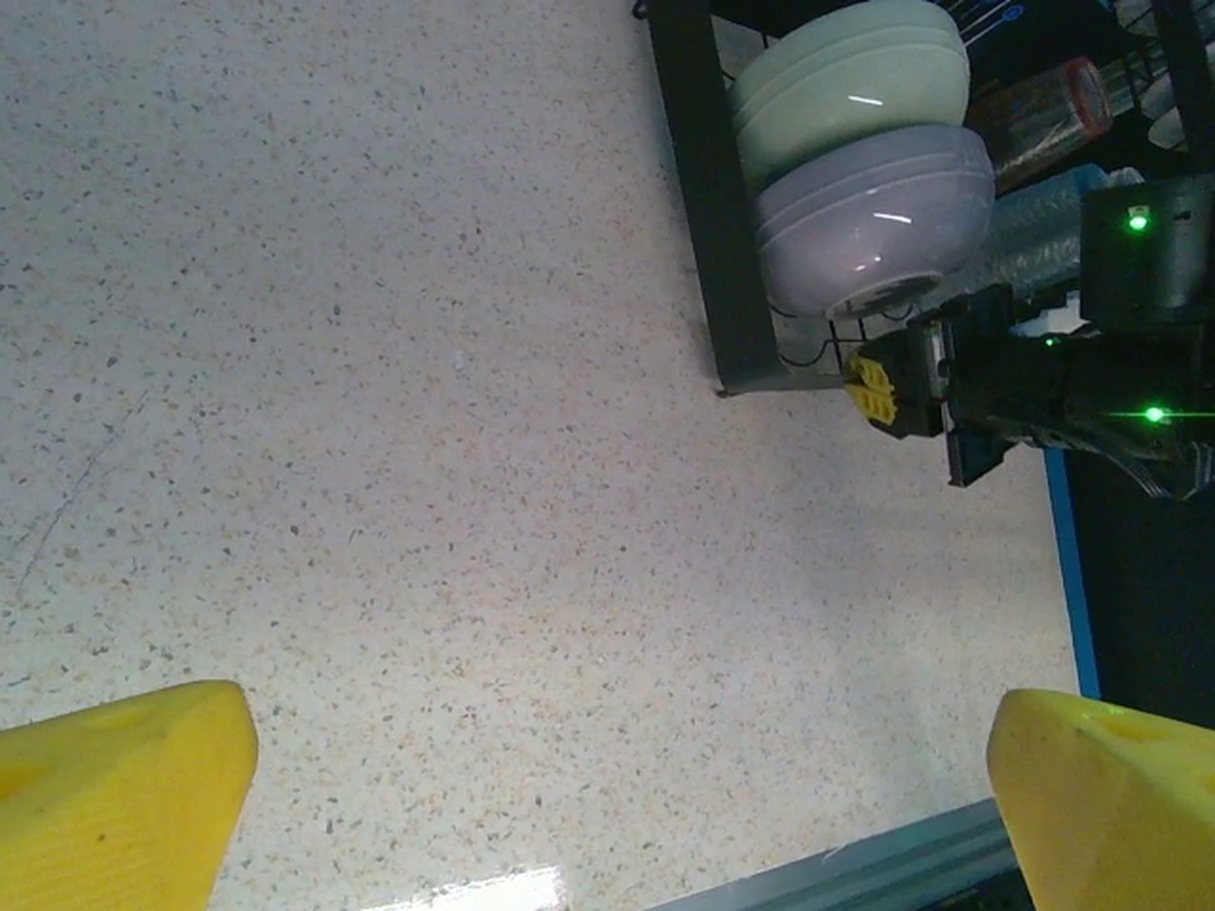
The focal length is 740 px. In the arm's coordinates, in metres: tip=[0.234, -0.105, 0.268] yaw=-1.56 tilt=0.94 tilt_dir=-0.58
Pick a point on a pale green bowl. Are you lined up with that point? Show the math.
Pale green bowl: pixel (845, 86)
Where the gripper would land if it went straight down: (227, 673)
Gap right in the image ≈ 0.245 m
Gap up in the image ≈ 0.314 m
Image right, in the arm's axes = (cos(yaw), sin(yaw)) = (cos(-1.56), sin(-1.56)) = (0.011, -1.000)
Image up, in the arm's axes = (-sin(yaw), cos(yaw)) = (1.000, 0.011)
Move = gap right × image right + gap up × image up = 0.245 × (0.011, -1.000) + 0.314 × (1.000, 0.011) = (0.317, -0.242) m
Goal = tip + move = (0.234, -0.105) + (0.317, -0.242) = (0.551, -0.347) m
Distance to move = √(0.317² + (-0.242)²) = 0.399 m
Lined up (within 0.02 m)? 0.399 ≥ 0.02, so no
